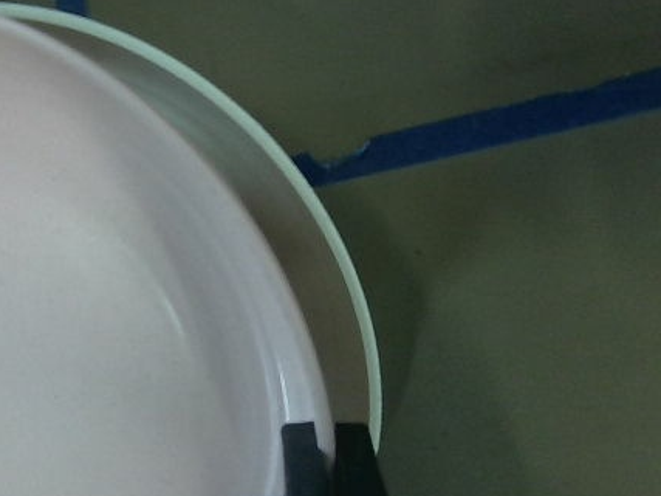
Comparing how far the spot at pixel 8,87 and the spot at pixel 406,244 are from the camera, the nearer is the spot at pixel 8,87.
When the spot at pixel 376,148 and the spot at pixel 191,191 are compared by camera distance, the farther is the spot at pixel 376,148.
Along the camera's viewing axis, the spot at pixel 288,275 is 177 mm out.
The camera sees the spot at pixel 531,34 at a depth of 183 mm.
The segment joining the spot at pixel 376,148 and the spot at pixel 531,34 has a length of 48 mm.
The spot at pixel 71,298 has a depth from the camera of 176 mm.
